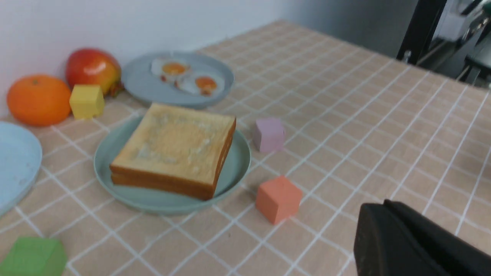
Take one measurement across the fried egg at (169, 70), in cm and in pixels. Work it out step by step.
Physical size ~ 6.5 cm
Opposite edges: (151, 68), (187, 72)
Apparent size = sqrt((187 - 151)**2 + (72 - 68)**2) = 36 px
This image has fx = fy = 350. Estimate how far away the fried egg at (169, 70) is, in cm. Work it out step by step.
Distance from the camera = focal length * physical size / apparent size = 350 * 6.5 / 36 = 63.2 cm
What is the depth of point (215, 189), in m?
0.396
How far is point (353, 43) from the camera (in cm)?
142.9
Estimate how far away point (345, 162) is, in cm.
47.7
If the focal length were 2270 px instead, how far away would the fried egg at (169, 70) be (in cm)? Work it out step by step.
Distance from the camera = focal length * physical size / apparent size = 2270 * 6.5 / 36 = 409.9 cm
